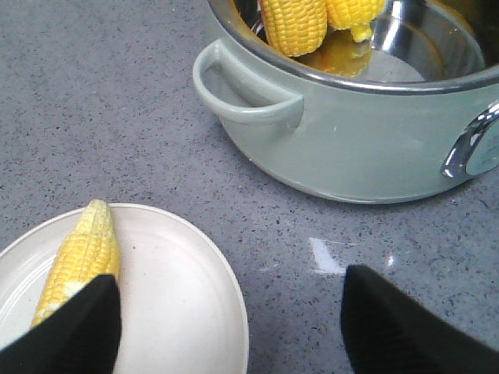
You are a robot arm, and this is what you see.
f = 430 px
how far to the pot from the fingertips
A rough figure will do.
It measures 7 in.
